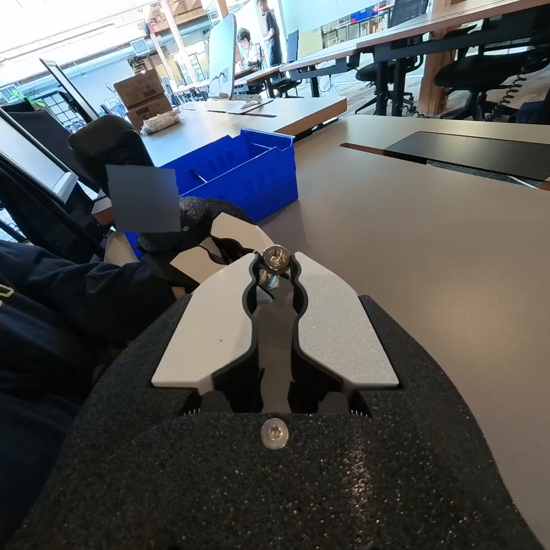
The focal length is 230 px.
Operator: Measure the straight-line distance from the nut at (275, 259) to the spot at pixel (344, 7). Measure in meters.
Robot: Approximately 5.922 m.
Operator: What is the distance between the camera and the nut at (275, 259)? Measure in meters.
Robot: Roughly 0.141 m from the viewpoint.
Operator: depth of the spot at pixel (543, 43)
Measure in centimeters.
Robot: I'd estimate 128.8 cm.
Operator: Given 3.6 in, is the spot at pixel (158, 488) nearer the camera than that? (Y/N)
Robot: Y
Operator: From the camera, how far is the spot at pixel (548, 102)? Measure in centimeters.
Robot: The spot at pixel (548, 102) sits about 126.6 cm away.
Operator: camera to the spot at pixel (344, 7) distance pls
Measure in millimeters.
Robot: Close to 3858 mm.
